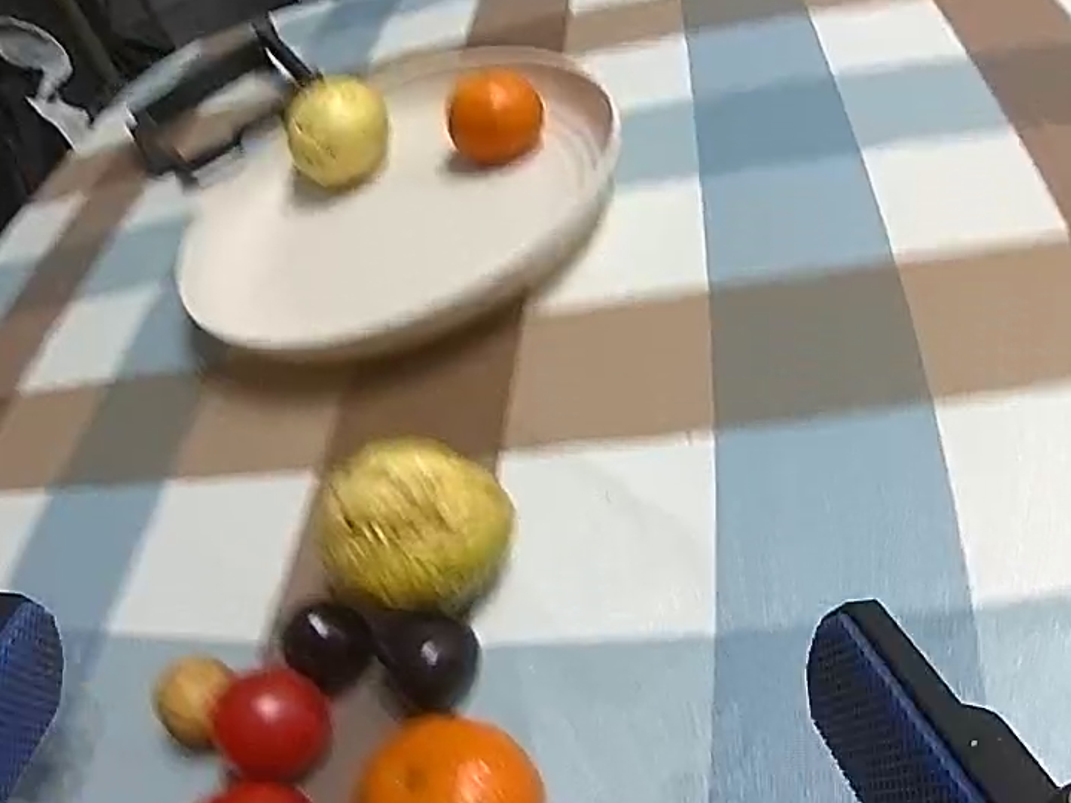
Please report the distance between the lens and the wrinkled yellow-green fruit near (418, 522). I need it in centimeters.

24.2 centimeters, roughly.

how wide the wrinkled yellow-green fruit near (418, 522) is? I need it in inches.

It's about 2.1 inches across.

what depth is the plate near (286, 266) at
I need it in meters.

0.434 meters or so.

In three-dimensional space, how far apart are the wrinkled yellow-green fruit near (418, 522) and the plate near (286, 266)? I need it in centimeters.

It comes to 22.2 centimeters.

